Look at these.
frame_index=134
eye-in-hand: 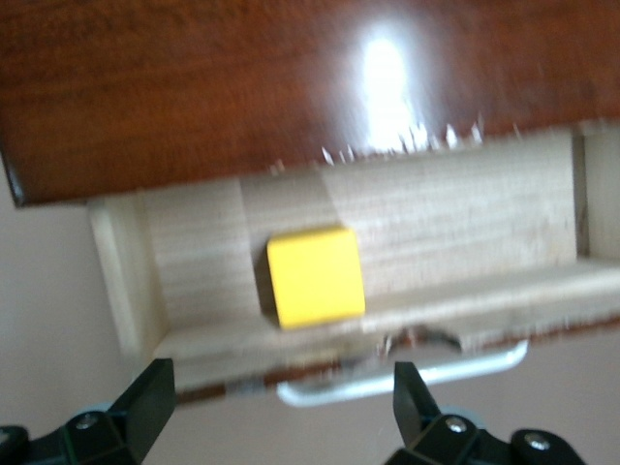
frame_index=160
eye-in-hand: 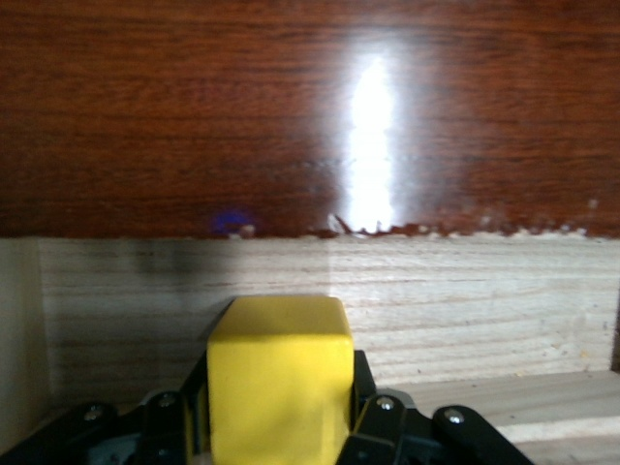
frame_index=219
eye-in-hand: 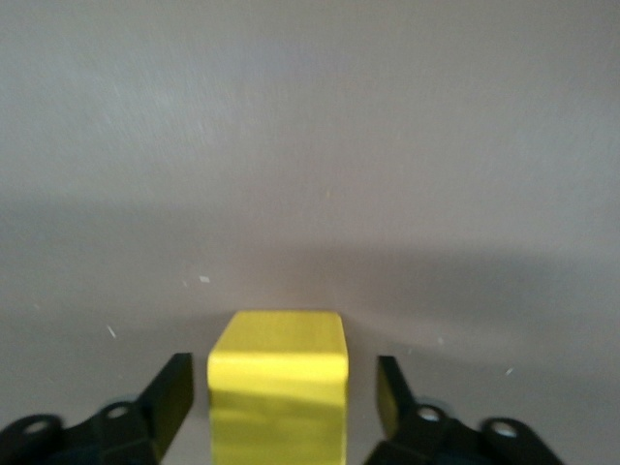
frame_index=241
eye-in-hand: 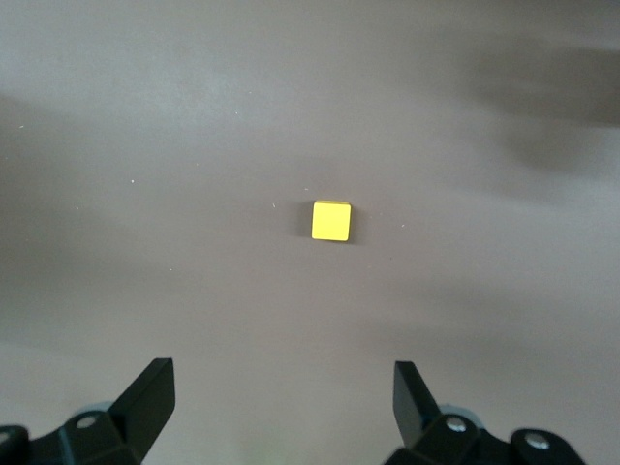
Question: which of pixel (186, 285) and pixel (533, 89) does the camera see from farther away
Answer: I'd go with pixel (186, 285).

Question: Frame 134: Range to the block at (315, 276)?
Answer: The camera is 212 millimetres from the block at (315, 276).

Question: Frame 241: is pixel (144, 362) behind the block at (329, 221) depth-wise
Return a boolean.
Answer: true

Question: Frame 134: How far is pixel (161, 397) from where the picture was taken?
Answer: Roughly 137 millimetres.

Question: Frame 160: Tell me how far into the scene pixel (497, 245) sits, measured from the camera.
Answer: 197 millimetres, roughly.

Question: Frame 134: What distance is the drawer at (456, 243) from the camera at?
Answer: It's roughly 266 millimetres from the lens.

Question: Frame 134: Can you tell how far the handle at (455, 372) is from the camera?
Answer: About 247 millimetres from the camera.

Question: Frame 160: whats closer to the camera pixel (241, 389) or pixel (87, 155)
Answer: Pixel (87, 155) is closer.

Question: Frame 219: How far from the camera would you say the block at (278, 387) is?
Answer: Estimated at 129 millimetres.

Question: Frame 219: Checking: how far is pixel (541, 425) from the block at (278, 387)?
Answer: Estimated: 142 millimetres.

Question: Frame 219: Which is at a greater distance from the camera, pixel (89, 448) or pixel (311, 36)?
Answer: That's pixel (311, 36).

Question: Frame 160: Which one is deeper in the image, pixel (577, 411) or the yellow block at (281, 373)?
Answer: The farther one is pixel (577, 411).

